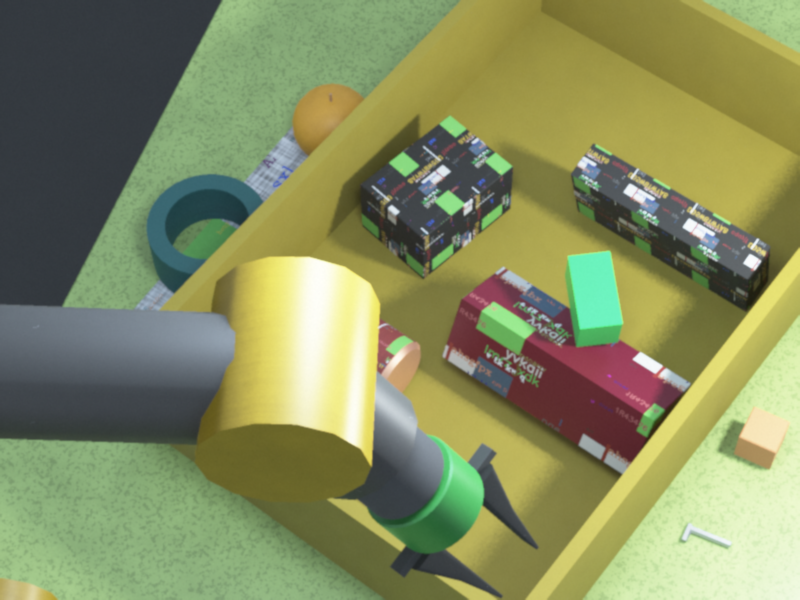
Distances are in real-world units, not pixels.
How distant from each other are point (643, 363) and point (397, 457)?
593 mm

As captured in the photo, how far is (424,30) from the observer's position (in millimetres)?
1805

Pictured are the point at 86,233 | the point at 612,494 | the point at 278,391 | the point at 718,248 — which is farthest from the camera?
the point at 86,233

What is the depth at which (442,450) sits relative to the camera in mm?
1020

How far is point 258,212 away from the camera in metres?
1.54

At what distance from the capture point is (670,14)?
66.39 inches

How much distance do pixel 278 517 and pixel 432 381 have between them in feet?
0.61

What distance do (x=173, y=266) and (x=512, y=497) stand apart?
36.0 centimetres

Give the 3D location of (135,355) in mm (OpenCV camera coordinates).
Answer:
(-132, 28, 910)

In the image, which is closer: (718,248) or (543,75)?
(718,248)

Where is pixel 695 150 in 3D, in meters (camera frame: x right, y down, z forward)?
(0.279, -0.141, 1.719)

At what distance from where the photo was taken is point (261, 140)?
1.74 m

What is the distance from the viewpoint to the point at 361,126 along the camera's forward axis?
160.2cm

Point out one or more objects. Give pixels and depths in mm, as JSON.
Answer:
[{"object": "block", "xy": [593, 299], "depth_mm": 1488}]

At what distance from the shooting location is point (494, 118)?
174.2 centimetres

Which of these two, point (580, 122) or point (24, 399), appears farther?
point (580, 122)

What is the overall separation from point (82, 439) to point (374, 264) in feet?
2.44

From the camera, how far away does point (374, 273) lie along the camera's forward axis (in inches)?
64.97
